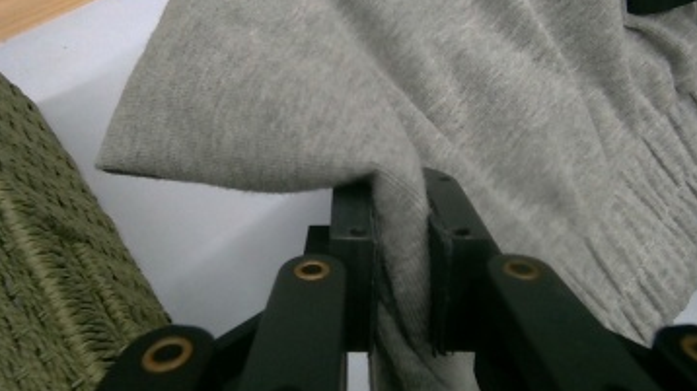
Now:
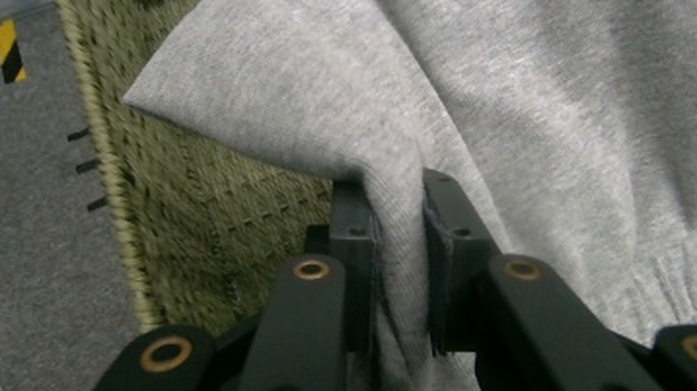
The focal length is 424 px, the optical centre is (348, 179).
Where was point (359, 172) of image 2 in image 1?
moved
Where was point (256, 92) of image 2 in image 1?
moved
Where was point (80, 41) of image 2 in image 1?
out of view
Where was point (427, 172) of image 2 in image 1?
moved
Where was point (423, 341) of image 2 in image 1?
moved
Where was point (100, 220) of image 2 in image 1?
out of view
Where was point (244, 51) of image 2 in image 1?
moved
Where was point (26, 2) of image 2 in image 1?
out of view
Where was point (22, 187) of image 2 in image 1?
out of view
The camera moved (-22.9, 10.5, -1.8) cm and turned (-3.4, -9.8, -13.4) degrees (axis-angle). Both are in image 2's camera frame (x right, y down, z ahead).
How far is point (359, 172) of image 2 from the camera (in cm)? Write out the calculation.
Same point in image 1: it moved, so can't triangulate
Depth ≈ 8.6 cm
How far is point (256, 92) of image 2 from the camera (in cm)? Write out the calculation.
Same point in image 1: it moved, so can't triangulate
Depth ≈ 8.6 cm
